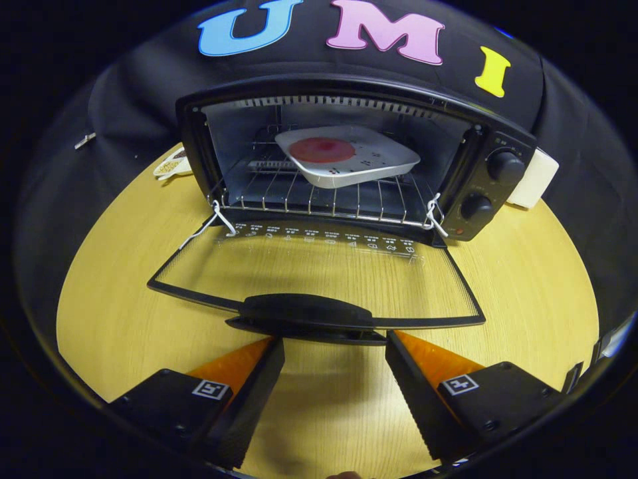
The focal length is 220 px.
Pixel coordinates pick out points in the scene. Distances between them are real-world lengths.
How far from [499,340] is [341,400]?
177 mm

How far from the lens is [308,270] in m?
0.221

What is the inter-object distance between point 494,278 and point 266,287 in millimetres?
273

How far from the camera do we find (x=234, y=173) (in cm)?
23.8

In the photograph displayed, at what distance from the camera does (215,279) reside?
211mm

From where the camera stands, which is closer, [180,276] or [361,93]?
[361,93]

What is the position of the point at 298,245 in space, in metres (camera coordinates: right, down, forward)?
(-0.023, 0.007, 0.245)

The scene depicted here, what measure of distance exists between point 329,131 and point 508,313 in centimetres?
36.1

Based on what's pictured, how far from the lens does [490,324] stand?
0.161m

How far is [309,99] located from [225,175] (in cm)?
13.8

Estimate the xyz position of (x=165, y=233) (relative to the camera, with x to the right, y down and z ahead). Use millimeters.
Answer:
(-227, -13, 264)

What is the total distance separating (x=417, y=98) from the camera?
11.3cm

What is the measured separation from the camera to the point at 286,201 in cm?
22.4

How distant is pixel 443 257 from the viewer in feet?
0.762

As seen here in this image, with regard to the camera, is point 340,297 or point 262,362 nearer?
point 262,362

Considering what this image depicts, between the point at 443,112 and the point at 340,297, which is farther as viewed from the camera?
the point at 340,297

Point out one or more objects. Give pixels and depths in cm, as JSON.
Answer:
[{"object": "small dish", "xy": [171, 164], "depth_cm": 39.0}, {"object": "oven", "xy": [478, 164], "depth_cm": 14.3}, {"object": "lowered door", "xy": [317, 279], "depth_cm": 21.2}]

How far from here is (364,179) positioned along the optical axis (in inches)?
8.52
